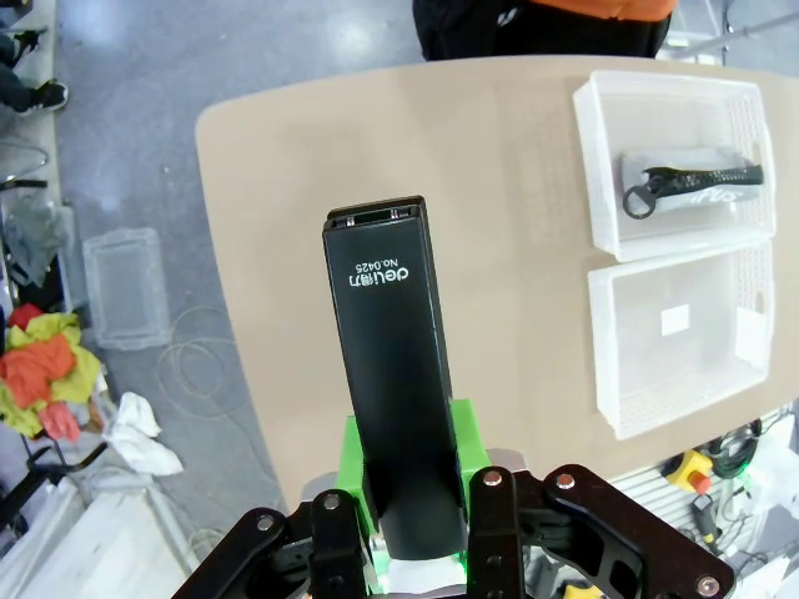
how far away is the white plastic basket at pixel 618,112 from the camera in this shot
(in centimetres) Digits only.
48.9

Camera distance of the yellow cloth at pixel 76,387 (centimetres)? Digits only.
122.7

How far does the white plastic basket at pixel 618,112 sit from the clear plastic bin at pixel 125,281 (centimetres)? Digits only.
148.1

